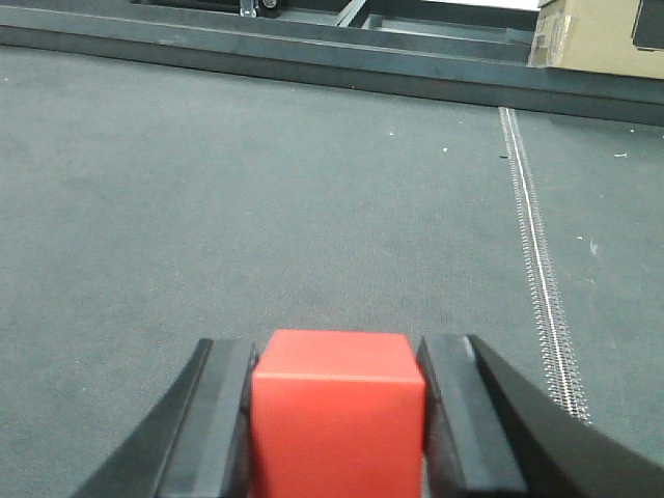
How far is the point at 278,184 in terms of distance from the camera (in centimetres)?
68.2

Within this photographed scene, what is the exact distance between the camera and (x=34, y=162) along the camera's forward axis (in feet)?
2.275

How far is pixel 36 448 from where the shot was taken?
363mm

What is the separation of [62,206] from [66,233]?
0.059 m

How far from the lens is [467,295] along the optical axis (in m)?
0.523

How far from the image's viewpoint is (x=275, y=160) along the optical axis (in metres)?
0.737

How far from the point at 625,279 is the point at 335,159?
39.7 centimetres

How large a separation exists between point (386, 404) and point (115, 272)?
1.593 feet

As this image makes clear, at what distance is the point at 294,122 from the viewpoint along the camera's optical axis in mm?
840

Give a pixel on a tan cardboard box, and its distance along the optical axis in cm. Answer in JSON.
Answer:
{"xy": [602, 35], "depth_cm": 83.0}

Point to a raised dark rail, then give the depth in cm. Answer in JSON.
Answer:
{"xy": [312, 57], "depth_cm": 95.6}

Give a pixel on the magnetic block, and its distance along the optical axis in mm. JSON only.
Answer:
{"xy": [339, 410], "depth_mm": 95}

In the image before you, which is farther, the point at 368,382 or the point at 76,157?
the point at 76,157

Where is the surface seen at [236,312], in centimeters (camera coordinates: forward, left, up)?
(48.6, 9.1, -7.7)

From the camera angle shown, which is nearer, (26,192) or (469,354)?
(469,354)

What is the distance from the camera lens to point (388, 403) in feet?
0.312

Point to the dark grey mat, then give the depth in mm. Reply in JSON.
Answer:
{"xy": [260, 208], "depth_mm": 634}

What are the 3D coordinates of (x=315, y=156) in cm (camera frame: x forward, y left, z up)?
(75.2, 2.4, 11.0)

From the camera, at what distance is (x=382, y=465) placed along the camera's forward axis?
0.096 meters

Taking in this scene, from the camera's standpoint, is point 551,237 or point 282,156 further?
point 282,156

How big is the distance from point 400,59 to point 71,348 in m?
0.723
